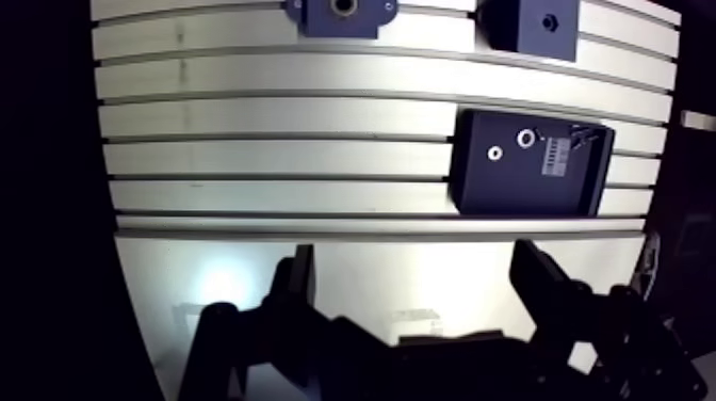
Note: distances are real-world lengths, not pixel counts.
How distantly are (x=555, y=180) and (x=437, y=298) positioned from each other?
228 millimetres

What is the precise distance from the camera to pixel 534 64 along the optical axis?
43.9cm

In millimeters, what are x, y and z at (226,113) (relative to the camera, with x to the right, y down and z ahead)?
(-133, -105, 450)

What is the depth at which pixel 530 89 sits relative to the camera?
1.464ft

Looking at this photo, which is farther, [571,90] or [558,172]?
[558,172]

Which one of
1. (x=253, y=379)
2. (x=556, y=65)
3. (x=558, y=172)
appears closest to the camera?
(x=556, y=65)

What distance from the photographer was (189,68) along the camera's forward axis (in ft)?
1.401

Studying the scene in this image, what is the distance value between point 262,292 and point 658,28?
67.4 cm

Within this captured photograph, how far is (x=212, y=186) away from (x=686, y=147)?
2.522 feet

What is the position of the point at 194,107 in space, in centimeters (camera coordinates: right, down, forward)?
(-17.2, -11.3, 44.6)

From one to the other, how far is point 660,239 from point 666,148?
17.1cm

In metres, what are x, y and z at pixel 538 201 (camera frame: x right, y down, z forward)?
(0.258, -0.005, 0.496)

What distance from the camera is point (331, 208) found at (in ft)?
1.642

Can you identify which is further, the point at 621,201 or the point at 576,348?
the point at 576,348

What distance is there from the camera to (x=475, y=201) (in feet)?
1.616

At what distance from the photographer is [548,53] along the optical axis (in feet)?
1.190

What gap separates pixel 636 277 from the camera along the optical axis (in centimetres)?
55.4

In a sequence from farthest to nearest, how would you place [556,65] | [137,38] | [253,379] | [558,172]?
[253,379]
[558,172]
[556,65]
[137,38]

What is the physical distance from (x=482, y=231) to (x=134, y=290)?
496 mm

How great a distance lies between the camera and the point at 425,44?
0.425 m

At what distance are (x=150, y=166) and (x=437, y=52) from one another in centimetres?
37.2

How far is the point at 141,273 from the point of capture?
1.703 ft
